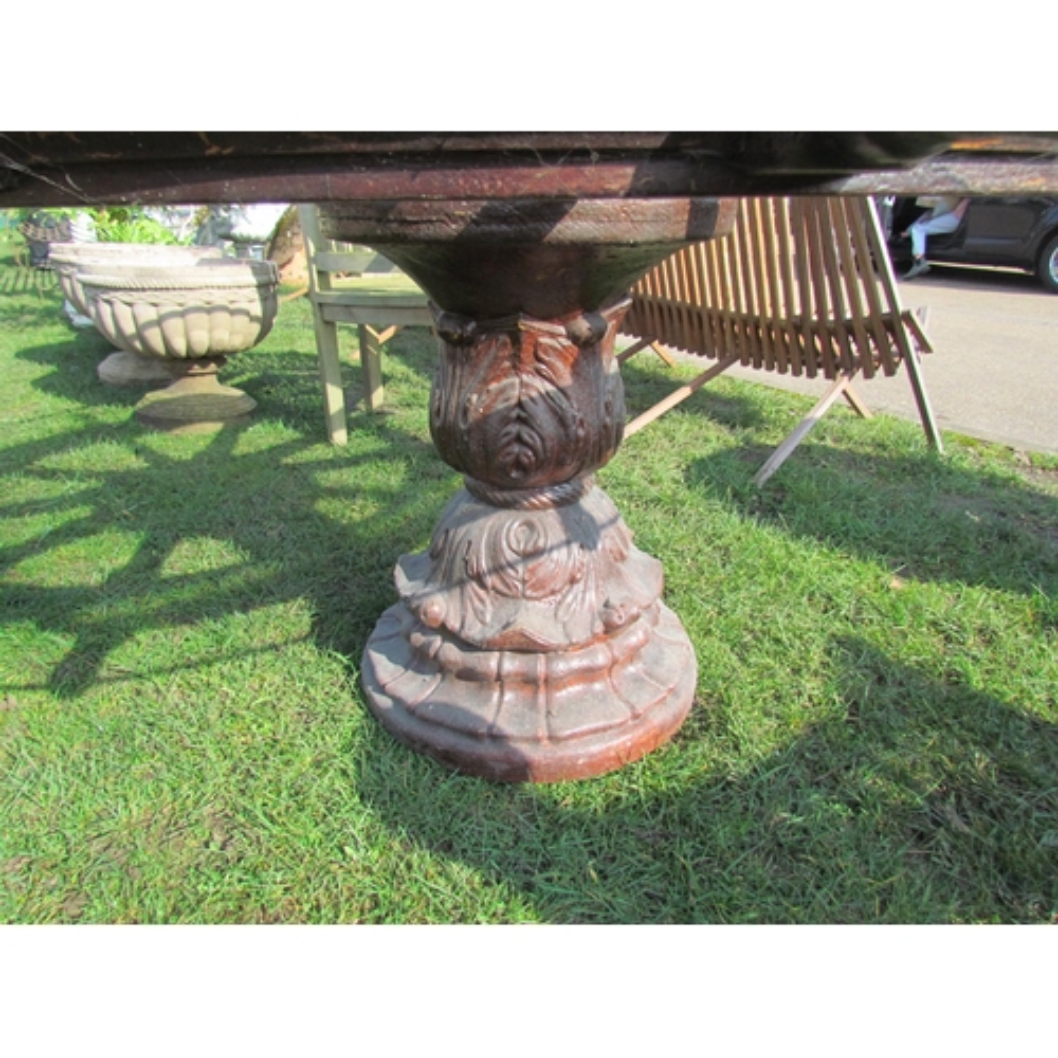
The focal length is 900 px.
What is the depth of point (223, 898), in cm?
116.3
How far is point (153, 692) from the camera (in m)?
1.452
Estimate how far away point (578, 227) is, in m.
1.035
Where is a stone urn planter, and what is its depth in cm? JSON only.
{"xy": [187, 331], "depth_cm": 255.9}
